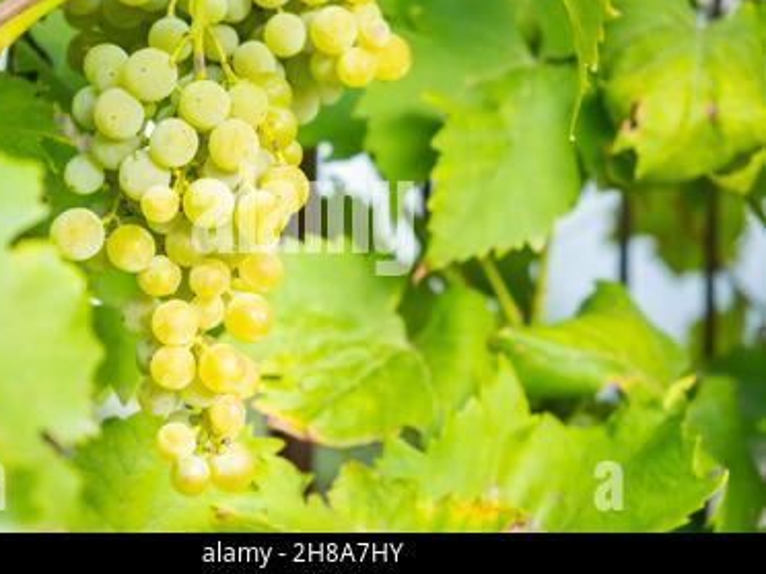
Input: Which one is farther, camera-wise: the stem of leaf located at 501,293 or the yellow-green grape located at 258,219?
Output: The stem of leaf is more distant.
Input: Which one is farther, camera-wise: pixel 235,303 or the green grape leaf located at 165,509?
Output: The green grape leaf located at 165,509 is more distant.
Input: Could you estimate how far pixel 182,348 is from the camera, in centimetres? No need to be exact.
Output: The camera is 53 cm from pixel 182,348.
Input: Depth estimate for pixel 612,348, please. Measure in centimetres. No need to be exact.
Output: 77 cm.
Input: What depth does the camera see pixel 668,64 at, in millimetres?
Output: I'd say 732 mm.
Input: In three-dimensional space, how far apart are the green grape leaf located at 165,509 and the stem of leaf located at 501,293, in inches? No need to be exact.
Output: Roughly 8 in.
